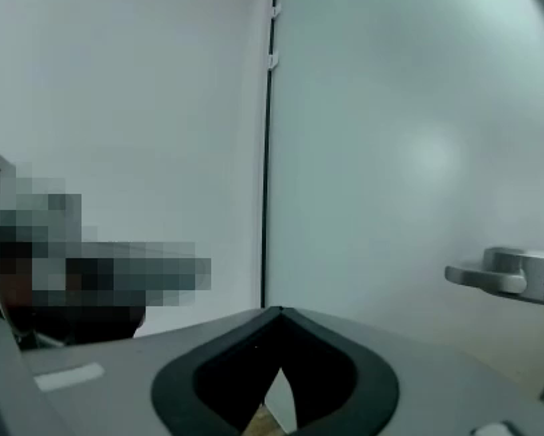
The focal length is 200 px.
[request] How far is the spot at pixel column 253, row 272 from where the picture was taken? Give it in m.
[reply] Depth: 0.817 m.
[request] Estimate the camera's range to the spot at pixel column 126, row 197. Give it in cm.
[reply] The camera is 71.8 cm from the spot at pixel column 126, row 197.
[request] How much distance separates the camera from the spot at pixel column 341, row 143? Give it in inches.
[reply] The camera is 18.0 in from the spot at pixel column 341, row 143.
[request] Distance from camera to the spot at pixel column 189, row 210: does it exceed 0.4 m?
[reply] yes
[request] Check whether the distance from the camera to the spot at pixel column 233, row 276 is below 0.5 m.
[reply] no
